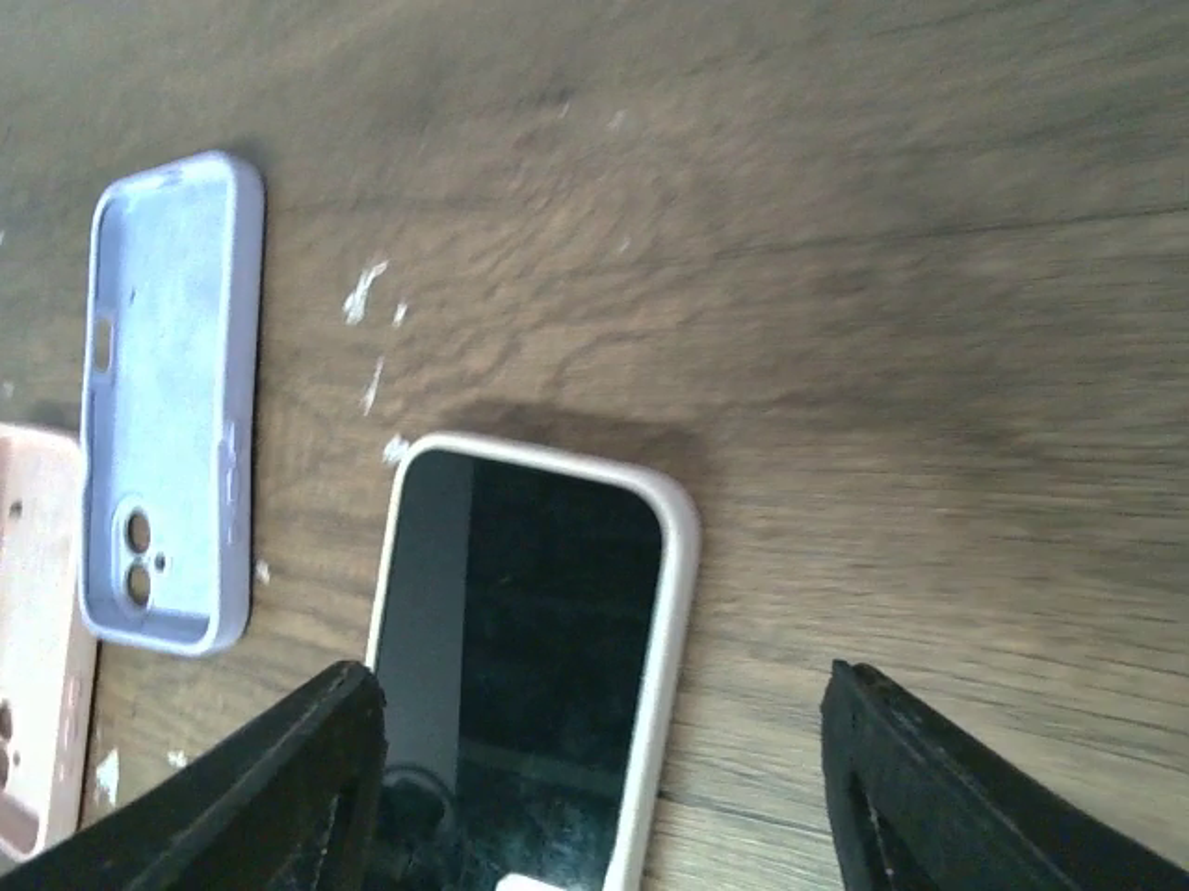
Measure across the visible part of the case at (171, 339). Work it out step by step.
True span ≈ 15.5 cm
Opposite edges: (160, 648), (178, 162)
Span in pixels = √((178 − 160)² + (648 − 162)²) = 486 px
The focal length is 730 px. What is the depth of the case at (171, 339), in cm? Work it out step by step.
Depth = focal length × true span ÷ span in pixels = 730 × 15.5 ÷ 486 = 23.3 cm
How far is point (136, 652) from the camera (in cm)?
24.8
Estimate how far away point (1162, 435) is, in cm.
11.2
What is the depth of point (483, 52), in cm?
18.4
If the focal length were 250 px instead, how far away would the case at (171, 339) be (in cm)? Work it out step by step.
Depth = focal length × true span ÷ span in pixels = 250 × 15.5 ÷ 486 = 8.0 cm
